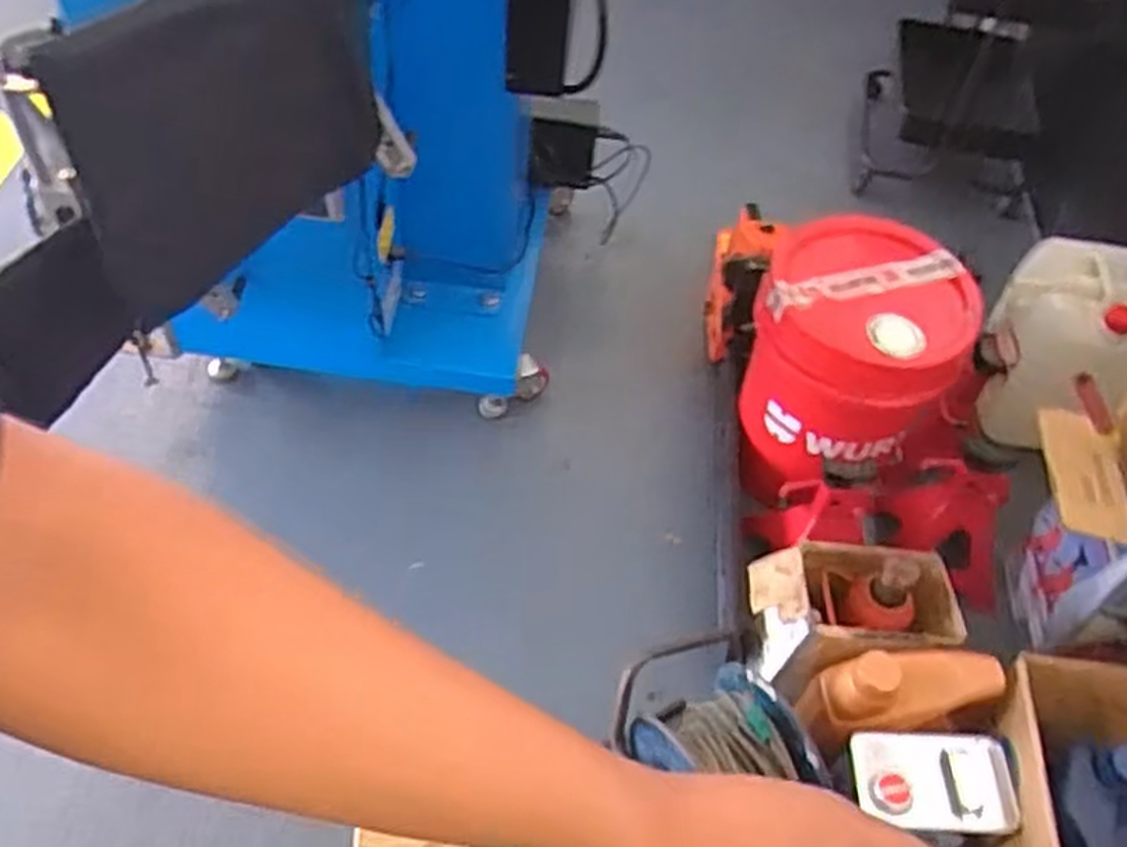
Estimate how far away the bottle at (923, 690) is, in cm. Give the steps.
Edges: (819, 691), (1007, 688)
Actual size ≈ 22.4 cm
Size in pixels = sqrt((1007 - 819)^2 + (691 - 688)^2) = 188 px
Focal length ≈ 990 px
Distance = focal length * actual size / size in pixels = 990 * 22.4 / 188 = 118.0 cm
